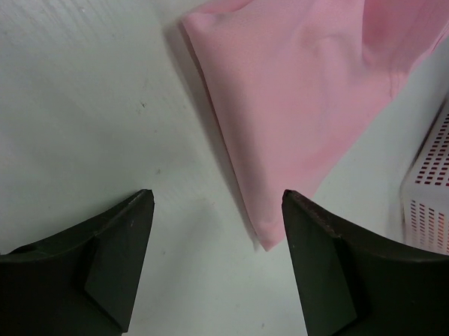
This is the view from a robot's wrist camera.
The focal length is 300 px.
What about the basket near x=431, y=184, within 30 in of the jaw tips?
[A] Yes
[B] No
A
Estimate the left/right move needed to align the gripper with the pink cloth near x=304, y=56.
[A] left by 2.1 in
[B] right by 2.1 in
B
how far in front of the tool tip is the pink cloth, along the approach
[A] 1.9 in
[B] 3.3 in
B
